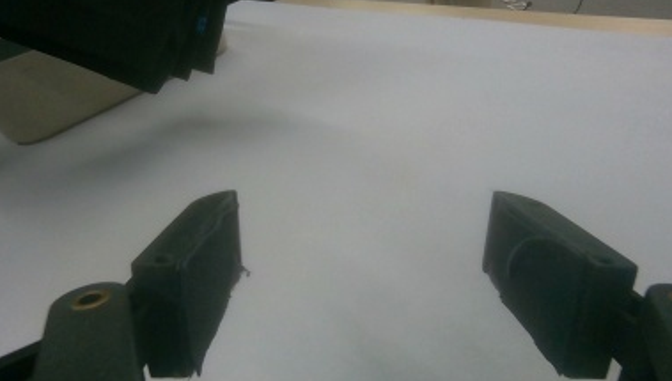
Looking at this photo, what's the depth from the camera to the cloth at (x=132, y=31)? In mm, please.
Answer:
Around 242 mm.
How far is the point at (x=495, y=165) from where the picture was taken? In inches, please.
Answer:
Around 9.1 in.
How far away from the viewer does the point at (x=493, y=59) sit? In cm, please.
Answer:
Around 33.5 cm.
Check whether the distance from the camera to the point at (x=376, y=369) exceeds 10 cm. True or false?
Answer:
True.
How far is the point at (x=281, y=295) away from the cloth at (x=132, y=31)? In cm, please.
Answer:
Around 19.3 cm.
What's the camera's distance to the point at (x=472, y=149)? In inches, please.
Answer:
Around 9.6 in.
